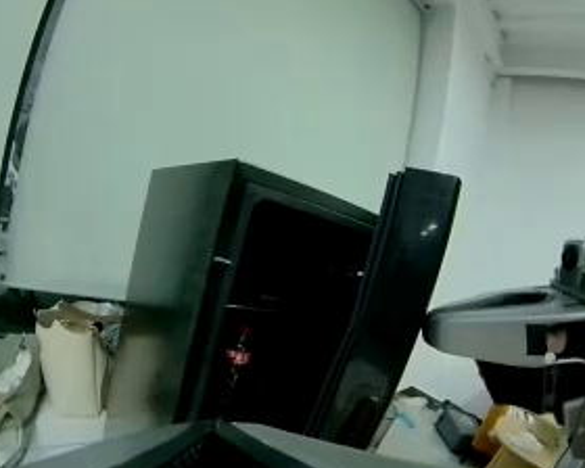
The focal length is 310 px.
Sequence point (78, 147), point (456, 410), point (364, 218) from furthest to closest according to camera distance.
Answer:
1. point (456, 410)
2. point (78, 147)
3. point (364, 218)

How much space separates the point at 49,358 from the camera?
59.0 cm

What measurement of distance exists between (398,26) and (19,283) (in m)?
2.099

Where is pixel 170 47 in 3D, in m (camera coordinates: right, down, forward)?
(-0.342, -0.582, 0.848)

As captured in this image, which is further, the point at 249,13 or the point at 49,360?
the point at 249,13

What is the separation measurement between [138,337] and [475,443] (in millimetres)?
2044

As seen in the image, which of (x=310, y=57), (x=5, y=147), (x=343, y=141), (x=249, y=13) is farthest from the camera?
(x=343, y=141)

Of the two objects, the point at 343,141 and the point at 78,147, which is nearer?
the point at 78,147

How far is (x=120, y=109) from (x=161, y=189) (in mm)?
470

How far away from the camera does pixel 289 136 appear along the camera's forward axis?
1.229m

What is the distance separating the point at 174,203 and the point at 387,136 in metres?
1.503

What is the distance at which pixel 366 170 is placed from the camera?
161.4 centimetres

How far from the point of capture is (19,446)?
0.457 meters

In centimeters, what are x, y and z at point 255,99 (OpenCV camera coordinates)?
(-11.6, -48.3, 109.3)

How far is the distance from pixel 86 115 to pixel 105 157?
0.422ft

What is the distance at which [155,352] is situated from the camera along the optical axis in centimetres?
39.8

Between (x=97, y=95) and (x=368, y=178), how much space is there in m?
1.285

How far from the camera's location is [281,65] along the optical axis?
1.143 meters

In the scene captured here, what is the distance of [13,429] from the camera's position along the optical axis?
45.1 centimetres

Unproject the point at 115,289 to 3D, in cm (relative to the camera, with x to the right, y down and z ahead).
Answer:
(-54.3, 16.7, 86.2)

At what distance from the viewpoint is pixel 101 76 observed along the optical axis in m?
0.729

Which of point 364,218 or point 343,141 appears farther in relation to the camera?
point 343,141

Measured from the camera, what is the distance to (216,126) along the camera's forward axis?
1005 mm
